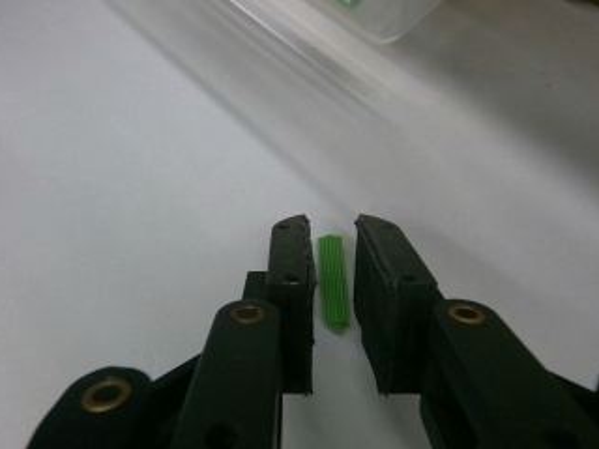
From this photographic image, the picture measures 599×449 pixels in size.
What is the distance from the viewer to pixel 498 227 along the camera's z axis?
11.4cm

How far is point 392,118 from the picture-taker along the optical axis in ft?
0.423

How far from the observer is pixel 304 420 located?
0.333 ft

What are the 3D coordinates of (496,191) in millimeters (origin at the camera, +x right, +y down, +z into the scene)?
(57, -9, 117)

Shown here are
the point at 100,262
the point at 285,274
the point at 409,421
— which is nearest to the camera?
the point at 285,274

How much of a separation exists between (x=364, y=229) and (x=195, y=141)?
0.229 ft

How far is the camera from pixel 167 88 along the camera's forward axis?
0.465 ft

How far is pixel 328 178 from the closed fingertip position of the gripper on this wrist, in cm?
2.5

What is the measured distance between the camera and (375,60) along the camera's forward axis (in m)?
0.137

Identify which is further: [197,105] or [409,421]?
[197,105]

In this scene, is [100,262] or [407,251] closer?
[407,251]

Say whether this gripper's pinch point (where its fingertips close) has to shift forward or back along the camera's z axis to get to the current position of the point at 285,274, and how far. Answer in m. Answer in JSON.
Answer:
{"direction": "back", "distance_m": 0.037}

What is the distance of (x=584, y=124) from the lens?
0.401ft

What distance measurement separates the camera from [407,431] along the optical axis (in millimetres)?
98

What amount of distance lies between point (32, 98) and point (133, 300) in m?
0.089

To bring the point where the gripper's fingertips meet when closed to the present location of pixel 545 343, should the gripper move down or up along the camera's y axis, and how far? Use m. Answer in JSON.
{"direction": "down", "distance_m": 0.021}

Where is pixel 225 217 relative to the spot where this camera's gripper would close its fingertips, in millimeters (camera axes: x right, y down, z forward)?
(-30, -10, 10)

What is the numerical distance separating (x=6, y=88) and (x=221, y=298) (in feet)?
0.384

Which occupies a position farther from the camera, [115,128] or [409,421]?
[115,128]

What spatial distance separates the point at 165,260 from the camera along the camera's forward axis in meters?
0.119

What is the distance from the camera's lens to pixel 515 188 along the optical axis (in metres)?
0.117

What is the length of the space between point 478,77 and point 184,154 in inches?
3.87

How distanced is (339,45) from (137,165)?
0.262 ft

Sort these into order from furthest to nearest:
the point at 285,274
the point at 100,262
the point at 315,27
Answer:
the point at 315,27 → the point at 100,262 → the point at 285,274

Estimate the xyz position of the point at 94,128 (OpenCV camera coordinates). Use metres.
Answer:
(-0.071, -0.033, 0.138)

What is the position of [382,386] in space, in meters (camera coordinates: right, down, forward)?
(0.017, 0.032, 0.081)
